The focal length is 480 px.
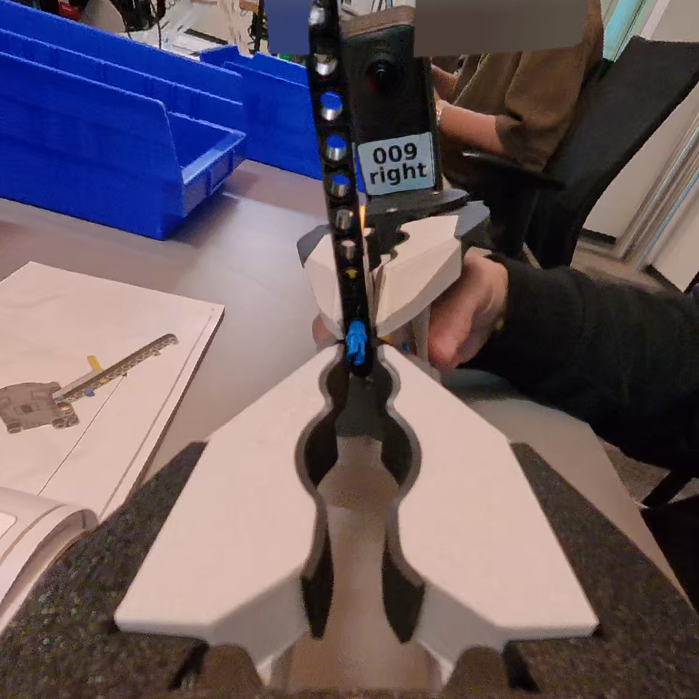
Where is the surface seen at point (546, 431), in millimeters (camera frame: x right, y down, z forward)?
(136, 58, 324)

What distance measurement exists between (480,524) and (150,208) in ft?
1.258

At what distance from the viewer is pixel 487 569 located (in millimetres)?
68

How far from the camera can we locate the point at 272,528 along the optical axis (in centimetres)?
7.5

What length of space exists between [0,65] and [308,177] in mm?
378

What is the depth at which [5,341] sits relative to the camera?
0.262 m

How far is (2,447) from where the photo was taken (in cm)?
20.6

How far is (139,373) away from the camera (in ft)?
0.875

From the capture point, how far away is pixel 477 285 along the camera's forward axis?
252 millimetres

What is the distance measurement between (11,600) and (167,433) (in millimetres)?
113

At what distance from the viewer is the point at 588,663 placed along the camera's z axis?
56 millimetres

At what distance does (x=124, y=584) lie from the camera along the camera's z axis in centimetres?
6.6

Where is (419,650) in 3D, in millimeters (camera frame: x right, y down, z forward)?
(28, 118, 176)

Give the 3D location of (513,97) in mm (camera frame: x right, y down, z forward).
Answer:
(348, -519, 1078)

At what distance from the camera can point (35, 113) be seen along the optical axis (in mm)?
356
